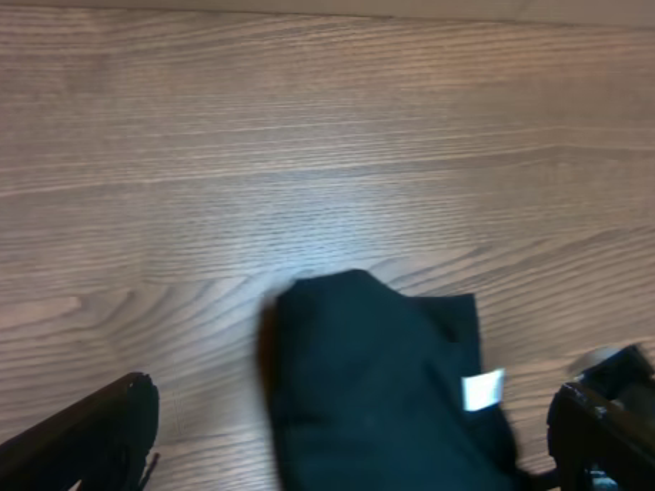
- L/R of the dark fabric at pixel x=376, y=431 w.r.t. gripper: right
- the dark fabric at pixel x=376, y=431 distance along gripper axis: 6.4 in
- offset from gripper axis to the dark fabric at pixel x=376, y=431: 0.5 in to the right, 7.8 in down
